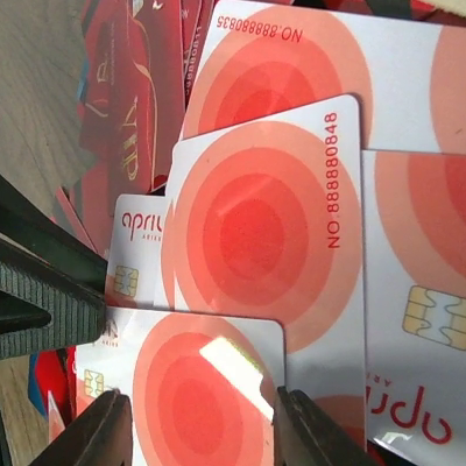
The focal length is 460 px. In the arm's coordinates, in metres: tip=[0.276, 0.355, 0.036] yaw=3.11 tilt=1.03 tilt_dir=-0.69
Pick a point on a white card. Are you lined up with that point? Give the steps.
White card: pixel (210, 452)
Where the gripper would land if it went straight down: (254, 409)
Error right in the image: about -0.016 m
Error up in the image: about -0.012 m
Image right, in the arm's axes = (cos(yaw), sin(yaw)) = (cos(3.11), sin(3.11)) = (-1.000, 0.032)
Image up, in the arm's axes = (-sin(yaw), cos(yaw)) = (-0.032, -1.000)
Move = error right * image right + error up * image up = -0.016 * (-1.000, 0.032) + (-0.012) * (-0.032, -1.000) = (0.016, 0.011) m
Target = tip + move = (0.276, 0.355) + (0.016, 0.011) = (0.292, 0.366) m
Distance to move = sqrt(0.016^2 + 0.011^2) = 0.019 m
Lined up (within 0.02 m)? 0.019 < 0.02, so yes
